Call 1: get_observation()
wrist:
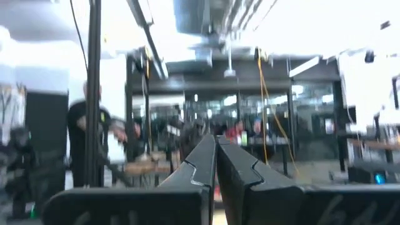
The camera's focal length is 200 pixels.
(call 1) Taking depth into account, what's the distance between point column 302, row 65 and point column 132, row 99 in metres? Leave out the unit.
3.82

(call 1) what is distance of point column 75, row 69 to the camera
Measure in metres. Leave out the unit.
3.27

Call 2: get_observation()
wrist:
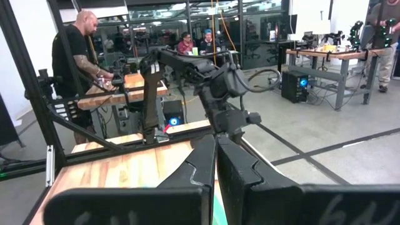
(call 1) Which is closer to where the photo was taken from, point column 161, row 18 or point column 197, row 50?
point column 161, row 18

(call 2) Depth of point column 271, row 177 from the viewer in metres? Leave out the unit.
0.06

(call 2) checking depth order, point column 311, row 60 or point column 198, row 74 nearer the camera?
point column 198, row 74

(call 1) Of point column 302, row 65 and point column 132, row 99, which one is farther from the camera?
point column 302, row 65

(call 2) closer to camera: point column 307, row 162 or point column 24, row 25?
point column 307, row 162

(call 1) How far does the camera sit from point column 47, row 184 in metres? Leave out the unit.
2.32

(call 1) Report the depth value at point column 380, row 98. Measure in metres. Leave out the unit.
3.57

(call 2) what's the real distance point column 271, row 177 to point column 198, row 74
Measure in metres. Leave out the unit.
0.44

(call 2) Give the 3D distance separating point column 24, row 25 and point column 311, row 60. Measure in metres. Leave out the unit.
4.97

